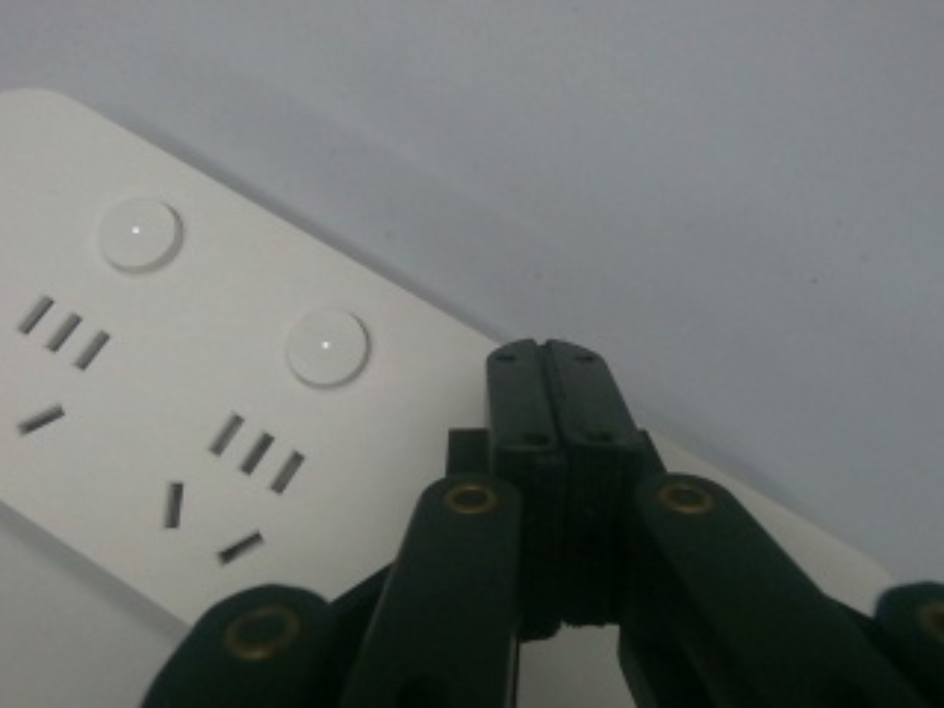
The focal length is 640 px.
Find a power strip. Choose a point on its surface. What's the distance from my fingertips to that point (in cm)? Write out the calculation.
Where the fingertips would meet: at (521, 403), depth ~ 11.2 cm
Power strip: at (148, 361), depth ~ 11.1 cm
Ahead = object depth - fingertip depth = 11.1 - 11.2 = -0.1 cm
Right of the fingertips ~ -6.5 cm
Down from the fingertips ~ -0.7 cm
Total distance = sqrt(ahead**2 + right**2 + down**2) = sqrt((-0.1)**2 + (-6.5)**2 + (-0.7)**2) = 6.5 cm
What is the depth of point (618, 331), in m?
0.149
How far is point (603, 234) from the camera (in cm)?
15.4
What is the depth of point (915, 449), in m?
0.147
